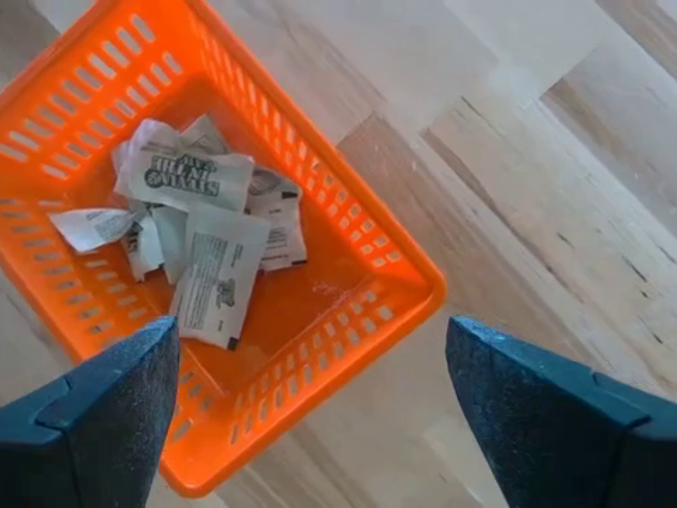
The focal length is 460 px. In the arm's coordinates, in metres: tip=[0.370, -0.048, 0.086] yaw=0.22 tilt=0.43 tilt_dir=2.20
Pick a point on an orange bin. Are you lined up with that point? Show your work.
Orange bin: at (148, 61)
Spot straight below the gripper: (338, 305)
Error right in the picture ≈ -0.077 m
Error up in the picture ≈ 0.101 m
Picture right, in the arm's axes = (cos(yaw), sin(yaw)) = (cos(0.22), sin(0.22)) = (0.976, 0.218)
Picture up, in the arm's axes = (-sin(yaw), cos(yaw)) = (-0.218, 0.976)
Move = error right * picture right + error up * picture up = -0.077 * (0.976, 0.218) + 0.101 * (-0.218, 0.976) = (-0.097, 0.082) m
New position = tip + move = (0.370, -0.048) + (-0.097, 0.082) = (0.273, 0.034) m
Distance to move = sqrt((-0.097)^2 + 0.082^2) = 0.127 m
Lined up (within 0.02 m)? 0.127 >= 0.02, so no
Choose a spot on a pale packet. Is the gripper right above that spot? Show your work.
Pale packet: at (177, 177)
Spot straight below the gripper: (338, 305)
Error right in the picture ≈ -0.067 m
Error up in the picture ≈ 0.054 m
Picture right, in the arm's axes = (cos(yaw), sin(yaw)) = (cos(0.22), sin(0.22)) = (0.976, 0.218)
Picture up, in the arm's axes = (-sin(yaw), cos(yaw)) = (-0.218, 0.976)
Move = error right * picture right + error up * picture up = -0.067 * (0.976, 0.218) + 0.054 * (-0.218, 0.976) = (-0.077, 0.038) m
New position = tip + move = (0.370, -0.048) + (-0.077, 0.038) = (0.293, -0.010) m
Distance to move = sqrt((-0.077)^2 + 0.038^2) = 0.086 m
Lined up (within 0.02 m)? 0.086 >= 0.02, so no
